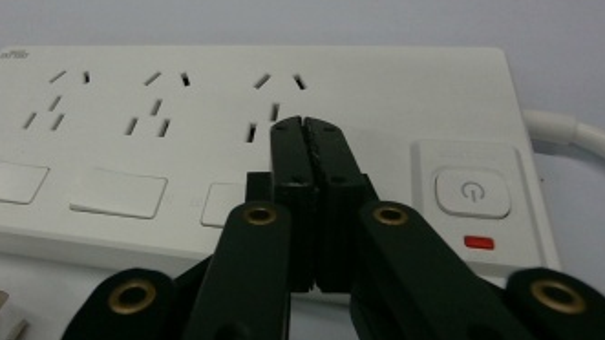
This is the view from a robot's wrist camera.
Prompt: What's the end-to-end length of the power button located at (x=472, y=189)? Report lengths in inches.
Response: Around 0.7 in.

